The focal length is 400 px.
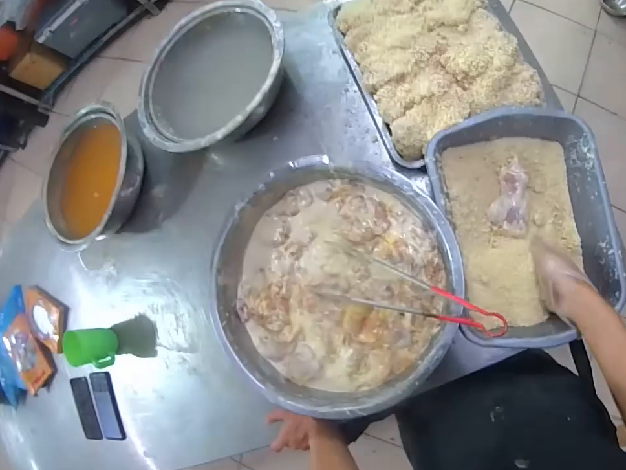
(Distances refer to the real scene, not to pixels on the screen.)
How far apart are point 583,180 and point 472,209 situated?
18.9cm

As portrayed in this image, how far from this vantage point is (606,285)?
0.478 m

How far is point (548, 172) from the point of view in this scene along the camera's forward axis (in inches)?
22.51

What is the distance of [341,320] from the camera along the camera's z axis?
592 millimetres

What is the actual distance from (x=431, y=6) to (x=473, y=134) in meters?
0.273

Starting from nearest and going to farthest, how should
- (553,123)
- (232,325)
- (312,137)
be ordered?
(553,123), (232,325), (312,137)

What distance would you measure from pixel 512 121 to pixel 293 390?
0.525 m

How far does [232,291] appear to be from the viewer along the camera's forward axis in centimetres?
65.2

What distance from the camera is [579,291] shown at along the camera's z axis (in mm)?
434

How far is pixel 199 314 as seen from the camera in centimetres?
78.6

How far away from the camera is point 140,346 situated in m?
0.832

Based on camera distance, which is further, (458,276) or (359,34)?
(359,34)

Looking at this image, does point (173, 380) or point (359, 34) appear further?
point (173, 380)

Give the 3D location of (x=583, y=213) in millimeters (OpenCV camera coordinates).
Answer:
(425, -45, 529)

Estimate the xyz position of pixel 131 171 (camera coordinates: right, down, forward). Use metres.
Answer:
(-0.420, -0.148, 0.832)

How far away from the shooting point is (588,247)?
52.4 centimetres

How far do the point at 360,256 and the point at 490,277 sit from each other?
20.1 cm

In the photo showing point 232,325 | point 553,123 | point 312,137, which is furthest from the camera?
point 312,137

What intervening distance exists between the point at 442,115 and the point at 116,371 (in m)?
0.894

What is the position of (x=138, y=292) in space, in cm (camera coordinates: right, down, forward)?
(-41.0, 11.6, 84.7)

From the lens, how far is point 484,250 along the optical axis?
567 mm

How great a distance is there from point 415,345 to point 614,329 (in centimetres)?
28.7

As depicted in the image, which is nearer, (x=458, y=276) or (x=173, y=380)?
(x=458, y=276)
